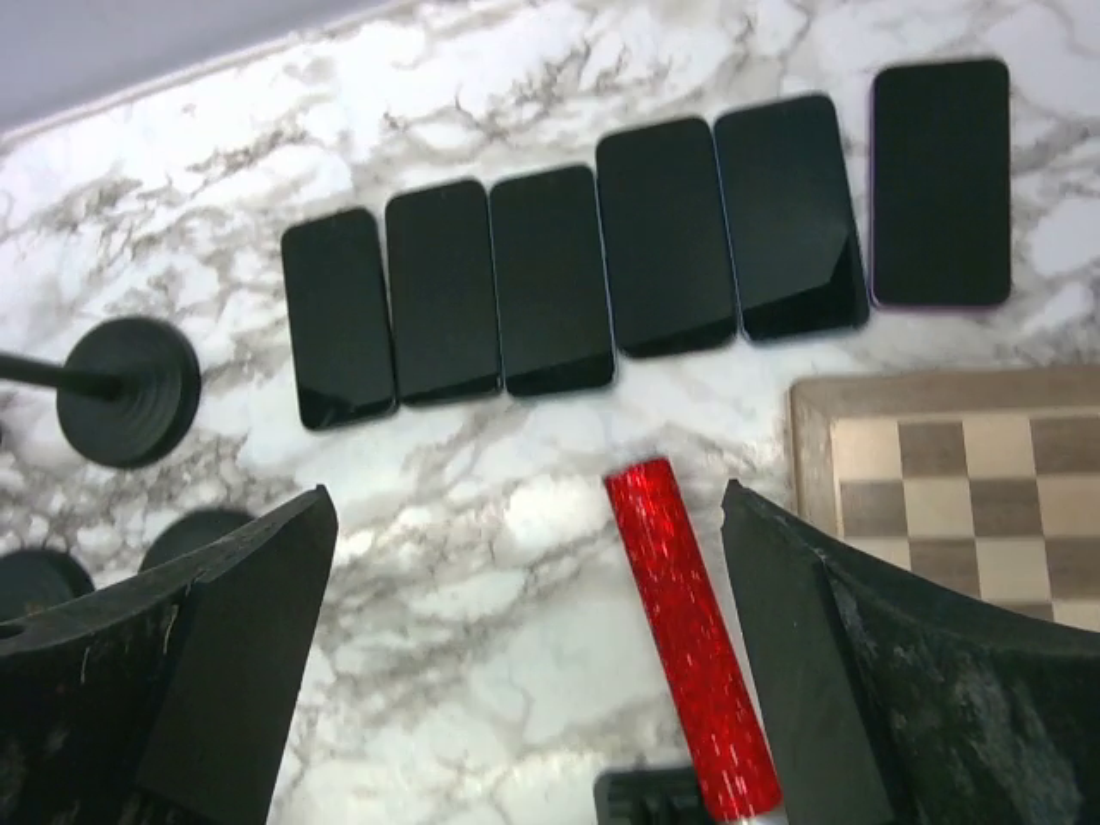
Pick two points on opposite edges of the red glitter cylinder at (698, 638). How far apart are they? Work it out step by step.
Actual size ≈ 3.7 cm
Opposite edges: (658, 651), (725, 630)
Size in pixels = √((725 - 658)² + (651 - 630)²) = 70 px
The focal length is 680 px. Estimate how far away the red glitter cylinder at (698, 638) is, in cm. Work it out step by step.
Depth = focal length · actual size / size in pixels = 680 · 3.7 / 70 = 35.9 cm
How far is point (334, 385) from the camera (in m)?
0.45
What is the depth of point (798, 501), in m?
0.36
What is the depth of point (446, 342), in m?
0.43
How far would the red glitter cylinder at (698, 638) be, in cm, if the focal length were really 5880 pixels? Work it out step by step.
Depth = focal length · actual size / size in pixels = 5880 · 3.7 / 70 = 310.8 cm
